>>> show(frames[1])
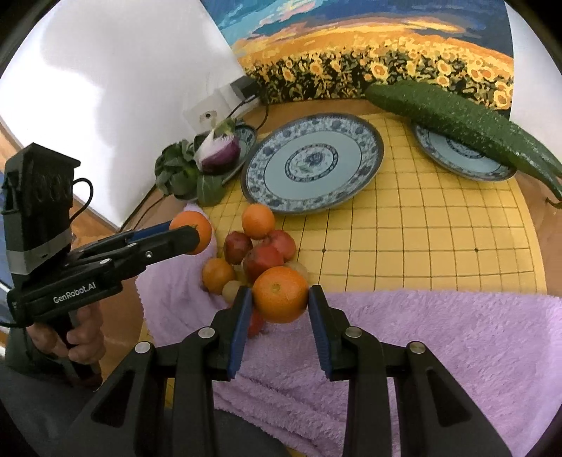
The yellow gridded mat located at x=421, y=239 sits 15.7 centimetres from the camera.
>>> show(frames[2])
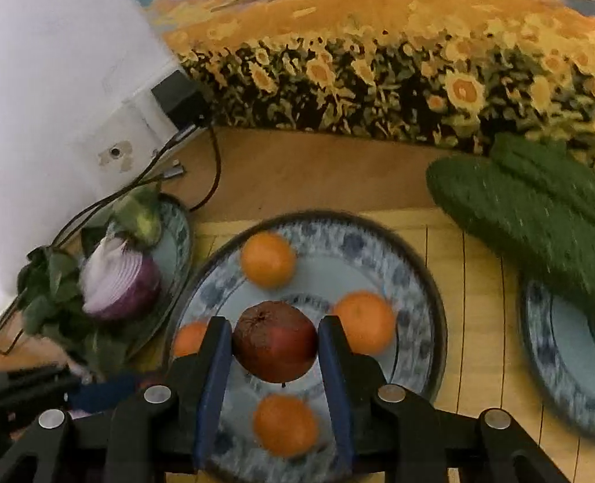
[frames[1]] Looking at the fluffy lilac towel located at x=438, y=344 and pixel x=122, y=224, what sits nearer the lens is the fluffy lilac towel located at x=438, y=344.
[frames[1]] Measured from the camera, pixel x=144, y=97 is 31.0 centimetres away.
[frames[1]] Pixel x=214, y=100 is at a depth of 39.0 centimetres.
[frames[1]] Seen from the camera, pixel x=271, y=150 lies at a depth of 29.1 centimetres.
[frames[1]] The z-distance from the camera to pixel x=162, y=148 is 41.1 centimetres.
